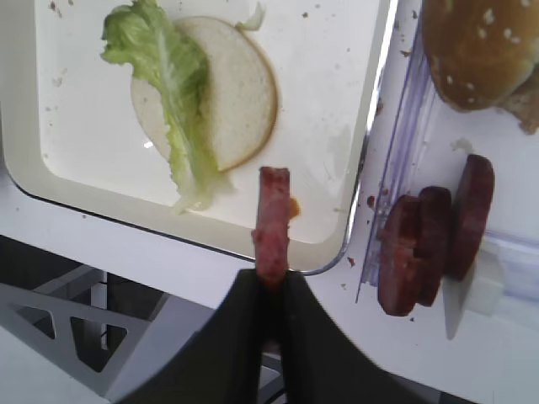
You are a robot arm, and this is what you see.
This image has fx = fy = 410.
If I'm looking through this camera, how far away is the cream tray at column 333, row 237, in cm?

Relative to the camera, the cream tray at column 333, row 237 sits at a depth of 25.1 centimetres.

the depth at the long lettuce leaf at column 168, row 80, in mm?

The long lettuce leaf at column 168, row 80 lies at roughly 218 millimetres from the camera.

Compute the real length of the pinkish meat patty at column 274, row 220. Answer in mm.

The maximum extent of the pinkish meat patty at column 274, row 220 is roughly 36 millimetres.

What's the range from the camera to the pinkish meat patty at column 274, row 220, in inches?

In camera coordinates, the pinkish meat patty at column 274, row 220 has a depth of 4.6 inches.

